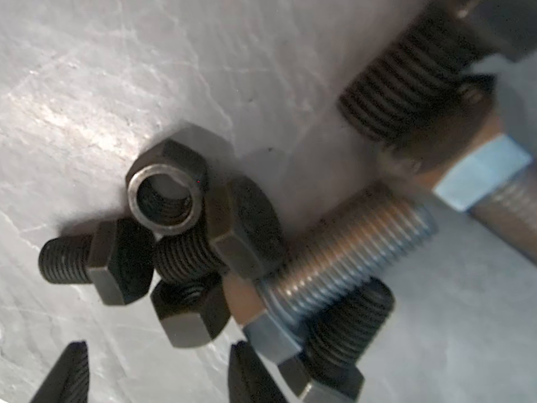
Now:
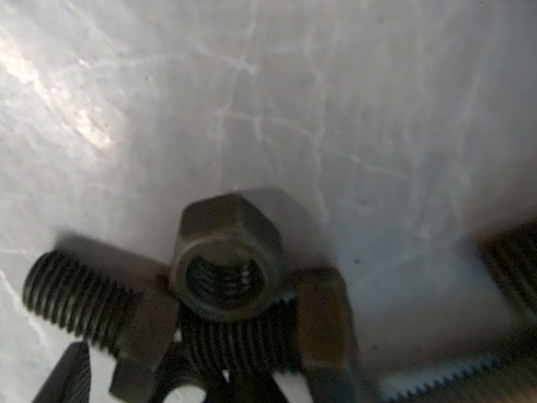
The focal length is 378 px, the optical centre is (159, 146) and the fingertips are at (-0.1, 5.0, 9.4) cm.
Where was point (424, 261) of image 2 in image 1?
[319, 129]
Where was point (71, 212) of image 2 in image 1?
[63, 182]
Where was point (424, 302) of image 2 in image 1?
[339, 164]
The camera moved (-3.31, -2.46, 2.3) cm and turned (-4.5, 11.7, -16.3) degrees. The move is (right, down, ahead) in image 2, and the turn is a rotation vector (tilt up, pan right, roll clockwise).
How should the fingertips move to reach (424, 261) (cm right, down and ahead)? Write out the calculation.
Same point in image 1: (319, 129)
Lens distortion: small
With the camera's turn undone = (319, 129) rotated by (4.5, -11.7, 16.3) degrees = (238, 134)
Shift in x = 238 - 424 = -186 px
Pixels from centre = 238 - 159 = 79 px
Depth = (focal length * move right - pixels from centre * move ahead) / shift = (378 * (-3.31) - 79 * 2.3) / (-186) = (-1251.18 - 181.7) / (-186) = -1432.88 / (-186) = 7.7 cm
Right of the camera = (x - centre x) * depth / focal length = (424 - 159) * 7.7 / 378 = 5.4 cm
Down from the camera = (y - centre y) * depth / focal length = (261 - 146) * 7.7 / 378 = 2.3 cm
Offset = (right, down, depth) - fingertips = (5.4, 2.3, 7.7) - (-0.1, 5.0, 9.4) = (5.5, -2.7, -1.7) cm
Between the fingers? no
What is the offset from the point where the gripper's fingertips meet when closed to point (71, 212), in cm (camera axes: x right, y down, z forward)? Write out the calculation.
Same point in image 1: (63, 182)
Lens distortion: small
With the camera's turn undone = (63, 182) rotated by (4.5, -11.7, 16.3) degrees = (-26, 112)
Shift in y = 112 - 212 = -100 px
Pixels from centre = 112 - 146 = -34 px
Depth = (focal length * move down - pixels from centre * move ahead) / shift = (378 * (-2.46) - (-34) * 2.3) / (-100) = (-929.88 - (-78.2)) / (-100) = -851.68 / (-100) = 8.5 cm
Right of the camera = (x - centre x) * depth / focal length = (71 - 159) * 8.5 / 378 = -2.0 cm
Down from the camera = (y - centre y) * depth / focal length = (212 - 146) * 8.5 / 378 = 1.5 cm
Offset = (right, down, depth) - fingertips = (-2.0, 1.5, 8.5) - (-0.1, 5.0, 9.4) = (-1.9, -3.5, -0.9) cm
Between the fingers? no
